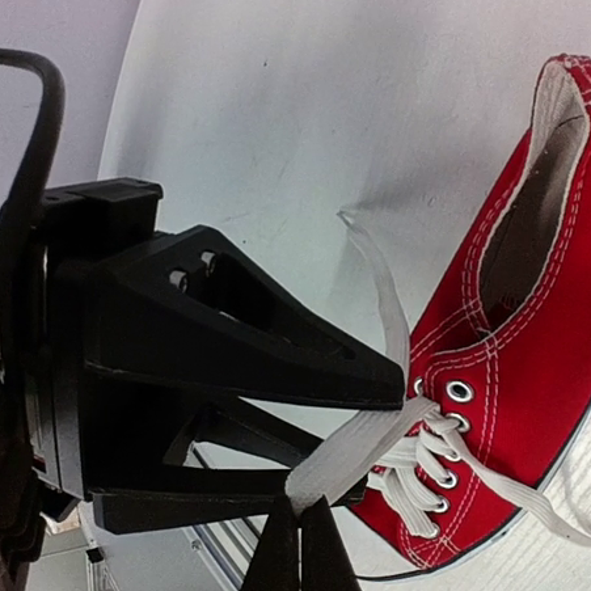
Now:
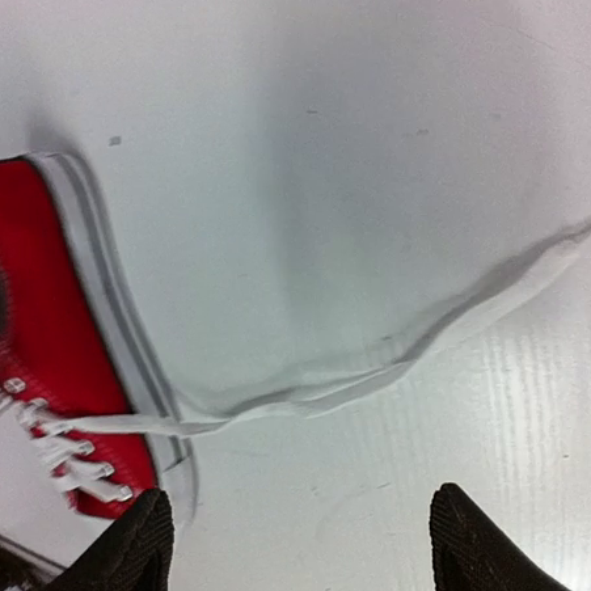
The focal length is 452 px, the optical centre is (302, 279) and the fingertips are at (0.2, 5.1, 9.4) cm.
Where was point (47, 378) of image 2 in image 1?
[503, 413]
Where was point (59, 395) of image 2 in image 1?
[495, 435]
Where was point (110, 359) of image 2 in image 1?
[573, 433]
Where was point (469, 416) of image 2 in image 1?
out of view
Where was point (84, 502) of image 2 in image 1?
[374, 509]
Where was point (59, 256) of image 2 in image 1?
out of view
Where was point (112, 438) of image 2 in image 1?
[487, 493]
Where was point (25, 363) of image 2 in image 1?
[500, 385]
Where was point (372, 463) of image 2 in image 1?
out of view
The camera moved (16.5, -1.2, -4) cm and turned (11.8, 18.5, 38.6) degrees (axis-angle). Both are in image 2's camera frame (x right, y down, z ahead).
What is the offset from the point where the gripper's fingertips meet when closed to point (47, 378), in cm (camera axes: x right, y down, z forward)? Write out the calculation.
Match in image 1: (503, 413)
Lens distortion: too large to triangulate
Depth ≈ 18.2 cm
Right of the camera ≈ -11.7 cm
Down from the camera ≈ 4.5 cm
From the fingertips = (right, down, depth) - fingertips = (-11.7, 4.5, 18.2) - (0.2, 5.1, 9.4) = (-11.9, -0.6, 8.8) cm
If I closed now, would that point be between the fingertips? no
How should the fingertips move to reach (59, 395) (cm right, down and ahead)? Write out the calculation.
Match in image 1: (495, 435)
Lens distortion: too large to triangulate
Depth ≈ 18.5 cm
Right of the camera ≈ -11.3 cm
Down from the camera ≈ 5.4 cm
From the fingertips = (right, down, depth) - fingertips = (-11.3, 5.4, 18.5) - (0.2, 5.1, 9.4) = (-11.5, 0.3, 9.1) cm
If I closed now, would that point be between the fingertips? no
